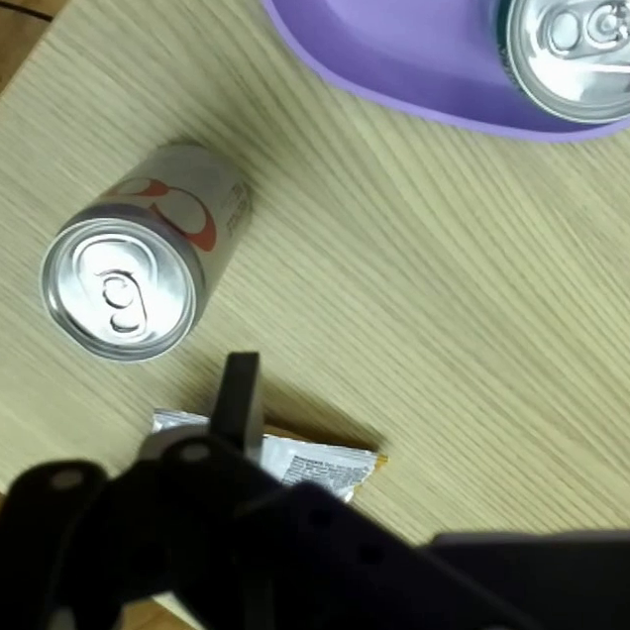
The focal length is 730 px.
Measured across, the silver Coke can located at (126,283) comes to 50 mm.
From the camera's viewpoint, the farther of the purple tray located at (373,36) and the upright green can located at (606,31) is the purple tray.
